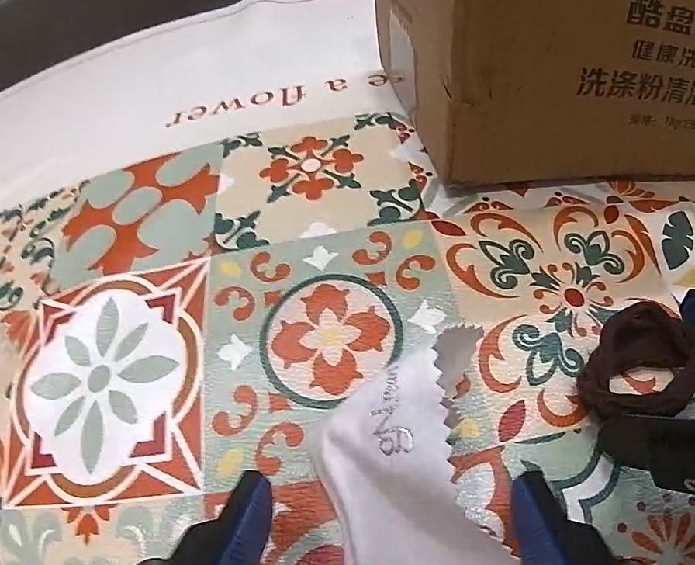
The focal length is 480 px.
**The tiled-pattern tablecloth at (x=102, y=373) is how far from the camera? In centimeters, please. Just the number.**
16.6

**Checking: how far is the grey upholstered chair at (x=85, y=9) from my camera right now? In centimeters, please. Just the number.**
43.8

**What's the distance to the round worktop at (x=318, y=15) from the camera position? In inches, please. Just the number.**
15.0

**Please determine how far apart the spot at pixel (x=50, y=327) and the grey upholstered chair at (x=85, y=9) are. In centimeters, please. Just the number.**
46.9

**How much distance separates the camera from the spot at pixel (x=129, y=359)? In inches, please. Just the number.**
6.6

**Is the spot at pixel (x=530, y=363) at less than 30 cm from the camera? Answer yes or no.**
yes

